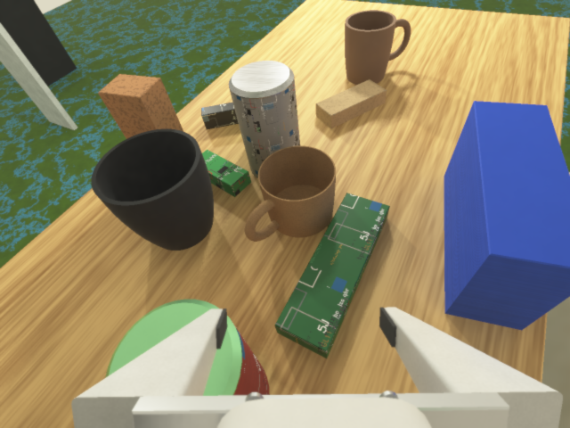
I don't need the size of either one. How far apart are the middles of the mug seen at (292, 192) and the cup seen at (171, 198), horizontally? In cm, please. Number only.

13.5

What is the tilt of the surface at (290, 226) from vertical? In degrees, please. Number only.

3

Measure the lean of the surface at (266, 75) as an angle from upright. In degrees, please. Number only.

90

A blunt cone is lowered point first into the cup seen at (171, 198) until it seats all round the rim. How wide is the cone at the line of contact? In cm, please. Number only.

9.2

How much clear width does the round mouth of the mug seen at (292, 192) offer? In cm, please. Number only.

7.3

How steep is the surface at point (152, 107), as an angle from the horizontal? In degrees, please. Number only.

90

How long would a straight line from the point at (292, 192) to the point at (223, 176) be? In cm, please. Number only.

8.5

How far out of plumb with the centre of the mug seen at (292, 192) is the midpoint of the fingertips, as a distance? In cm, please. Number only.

17.1

